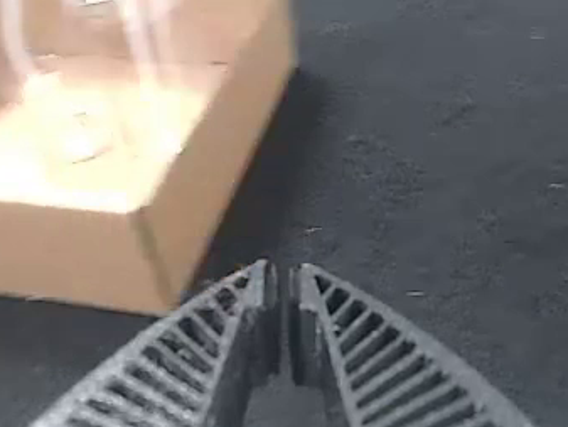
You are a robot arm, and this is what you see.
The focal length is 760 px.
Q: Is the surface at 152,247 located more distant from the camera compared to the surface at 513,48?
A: no
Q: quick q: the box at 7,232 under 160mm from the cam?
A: no
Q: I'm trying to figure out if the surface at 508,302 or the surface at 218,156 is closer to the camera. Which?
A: the surface at 508,302
